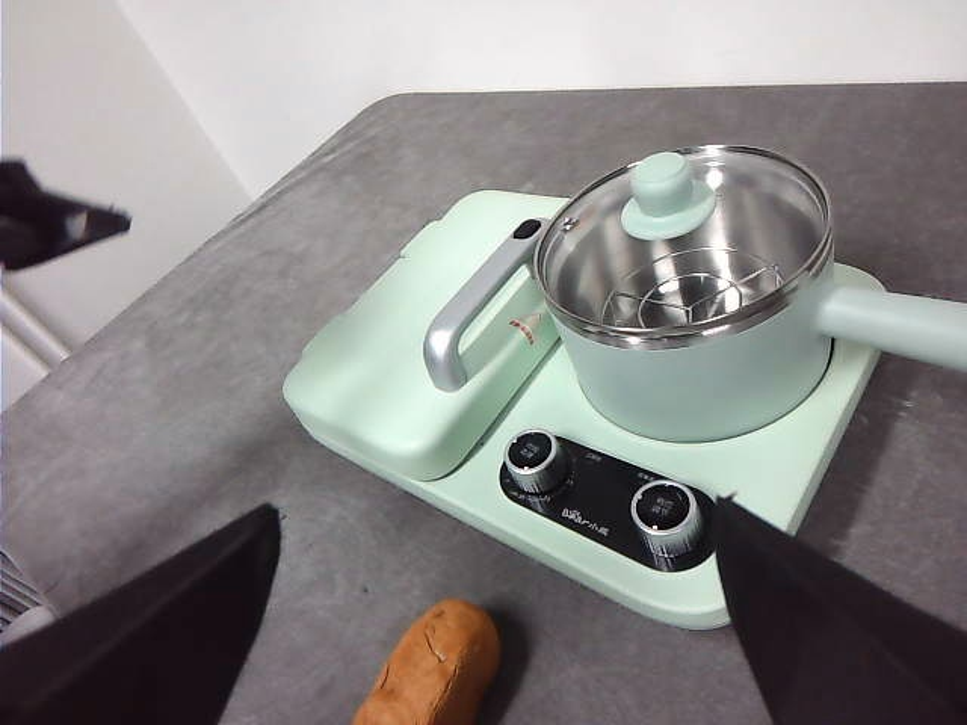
<question>Which would use up less space in a suitcase: the knob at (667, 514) or the lid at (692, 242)?
(1) the lid
(2) the knob</question>
<answer>(2)</answer>
<question>If the robot collected items in top-down order as shown in the photo, which of the lid or the knob would be collected earlier?
(1) the knob
(2) the lid</question>
<answer>(2)</answer>
<question>For the sentence 'the knob is ___ than the lid', which word would give a correct statement, smaller or bigger?
(1) smaller
(2) bigger</question>
<answer>(1)</answer>
<question>Moving the knob away from the photo's centre by pulling: which side is the puller on, left or right?
(1) right
(2) left</question>
<answer>(1)</answer>
